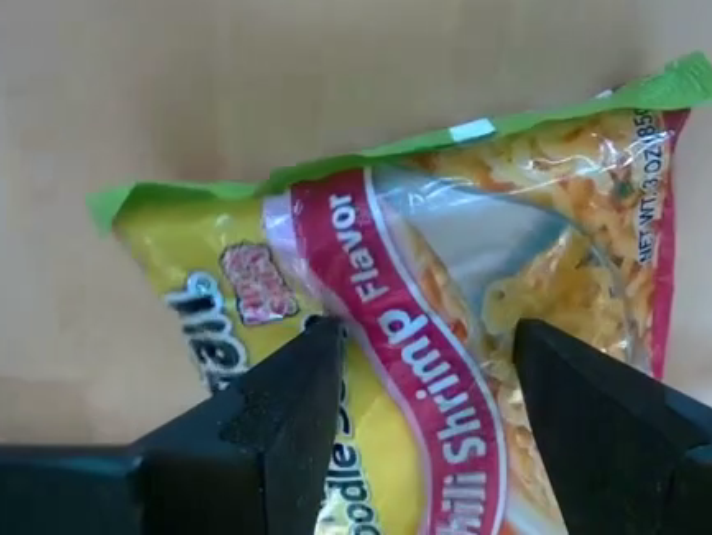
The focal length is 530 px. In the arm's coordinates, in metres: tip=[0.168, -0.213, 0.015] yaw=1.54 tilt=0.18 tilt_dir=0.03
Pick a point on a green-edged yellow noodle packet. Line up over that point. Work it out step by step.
Green-edged yellow noodle packet: at (489, 272)
Where the gripper would land: (429, 337)
Gap right in the image ≈ 0.011 m
Gap up in the image ≈ 0.016 m
Image right, in the arm's axes = (cos(yaw), sin(yaw)) = (cos(1.54), sin(1.54)) = (0.031, 1.000)
Image up, in the arm's axes = (-sin(yaw), cos(yaw)) = (-1.000, 0.031)
Move = gap right × image right + gap up × image up = 0.011 × (0.031, 1.000) + 0.016 × (-1.000, 0.031) = (-0.016, 0.011) m
Target = tip + move = (0.168, -0.213) + (-0.016, 0.011) = (0.152, -0.202) m
Distance to move = √((-0.016)² + 0.011²) = 0.019 m
Already lined up (within 0.02 m)? 0.019 < 0.02, so yes
